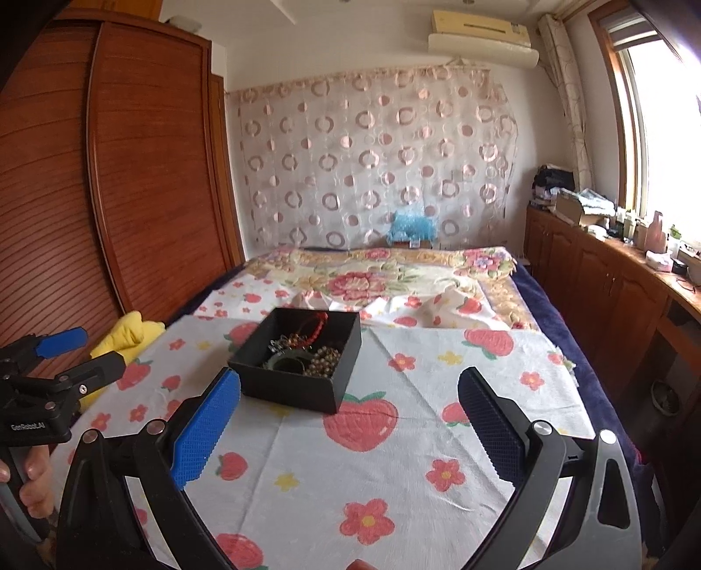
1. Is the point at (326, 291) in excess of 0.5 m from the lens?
yes
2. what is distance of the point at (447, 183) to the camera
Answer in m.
1.85 m
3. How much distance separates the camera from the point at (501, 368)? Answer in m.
0.30 m
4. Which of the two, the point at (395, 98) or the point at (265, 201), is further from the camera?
the point at (265, 201)
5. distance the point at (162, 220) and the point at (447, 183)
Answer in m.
1.89 m
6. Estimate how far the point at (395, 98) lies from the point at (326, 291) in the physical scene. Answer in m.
1.59 m
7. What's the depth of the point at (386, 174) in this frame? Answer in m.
1.92 m
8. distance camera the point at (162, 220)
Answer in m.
0.89 m
